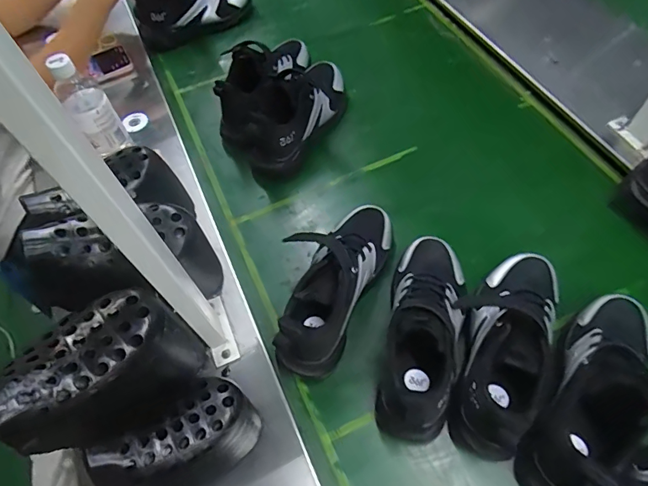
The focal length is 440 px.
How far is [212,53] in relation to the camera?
85.5 cm

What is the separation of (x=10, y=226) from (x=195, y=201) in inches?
17.86

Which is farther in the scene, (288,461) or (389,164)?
(288,461)

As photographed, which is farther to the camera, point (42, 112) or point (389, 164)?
point (389, 164)

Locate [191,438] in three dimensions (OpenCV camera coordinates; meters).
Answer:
(-0.116, 0.172, 0.386)

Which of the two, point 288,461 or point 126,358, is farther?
point 288,461

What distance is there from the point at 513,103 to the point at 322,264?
1.526ft

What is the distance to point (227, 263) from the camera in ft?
1.973

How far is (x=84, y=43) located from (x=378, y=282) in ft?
2.388

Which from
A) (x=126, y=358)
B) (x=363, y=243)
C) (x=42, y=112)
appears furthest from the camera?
(x=363, y=243)

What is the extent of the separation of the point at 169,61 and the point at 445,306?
697mm

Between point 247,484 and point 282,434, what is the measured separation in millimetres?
165

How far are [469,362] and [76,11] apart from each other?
0.879 metres

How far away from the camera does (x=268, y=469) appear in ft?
4.008

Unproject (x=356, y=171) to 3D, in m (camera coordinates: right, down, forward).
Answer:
(0.051, -0.112, 0.689)

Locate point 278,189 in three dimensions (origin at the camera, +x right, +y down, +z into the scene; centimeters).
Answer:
(-7.1, -8.3, 68.2)

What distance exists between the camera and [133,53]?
36.43 inches

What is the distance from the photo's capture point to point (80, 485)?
3.197ft

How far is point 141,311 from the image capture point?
37.6 cm

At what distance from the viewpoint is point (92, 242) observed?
1.400 ft

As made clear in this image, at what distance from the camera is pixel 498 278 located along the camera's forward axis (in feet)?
1.759

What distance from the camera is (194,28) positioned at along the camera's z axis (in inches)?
34.04

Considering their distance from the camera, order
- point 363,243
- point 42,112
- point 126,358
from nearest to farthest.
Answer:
point 42,112
point 126,358
point 363,243
